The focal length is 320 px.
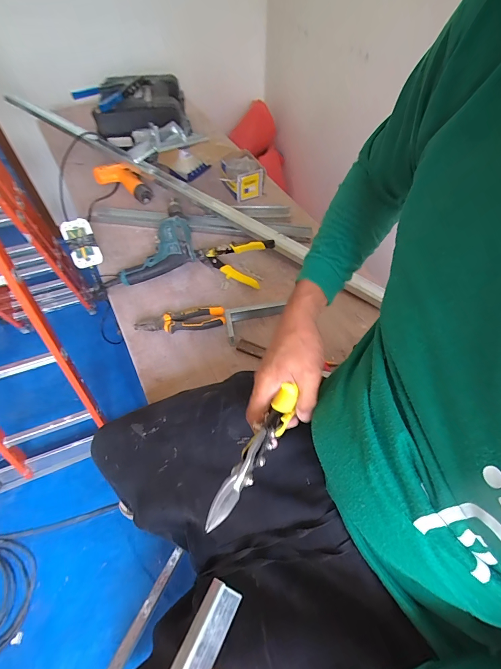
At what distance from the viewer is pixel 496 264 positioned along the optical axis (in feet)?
0.634

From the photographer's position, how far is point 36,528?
3.486 feet

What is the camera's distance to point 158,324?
0.690 m

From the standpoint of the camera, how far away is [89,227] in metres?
0.809

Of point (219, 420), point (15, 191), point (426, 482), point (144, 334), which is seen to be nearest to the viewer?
point (426, 482)

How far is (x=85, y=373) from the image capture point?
4.447 ft

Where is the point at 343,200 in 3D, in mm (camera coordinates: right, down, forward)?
(122, -175, 423)

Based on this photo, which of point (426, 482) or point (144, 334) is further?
point (144, 334)

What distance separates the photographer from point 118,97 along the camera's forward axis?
39.50 inches

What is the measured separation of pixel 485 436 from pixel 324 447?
0.548ft

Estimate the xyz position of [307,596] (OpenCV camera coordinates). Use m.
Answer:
(0.062, 0.284, 0.350)

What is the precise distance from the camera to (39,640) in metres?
0.911

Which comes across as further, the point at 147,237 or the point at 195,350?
the point at 147,237

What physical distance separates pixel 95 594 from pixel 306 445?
1.011 metres

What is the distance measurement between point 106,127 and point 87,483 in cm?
121.9

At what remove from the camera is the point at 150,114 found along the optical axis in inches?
43.49

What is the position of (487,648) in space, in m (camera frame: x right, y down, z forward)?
(0.212, 0.280, 0.288)

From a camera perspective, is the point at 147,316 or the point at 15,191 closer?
the point at 147,316

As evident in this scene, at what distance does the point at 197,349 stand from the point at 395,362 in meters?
0.473

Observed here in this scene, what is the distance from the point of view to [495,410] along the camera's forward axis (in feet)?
0.635

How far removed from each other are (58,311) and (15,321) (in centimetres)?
17.0

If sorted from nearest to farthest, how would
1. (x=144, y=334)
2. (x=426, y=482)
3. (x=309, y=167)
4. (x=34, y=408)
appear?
(x=426, y=482)
(x=144, y=334)
(x=34, y=408)
(x=309, y=167)

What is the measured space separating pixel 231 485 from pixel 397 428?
16.4 centimetres
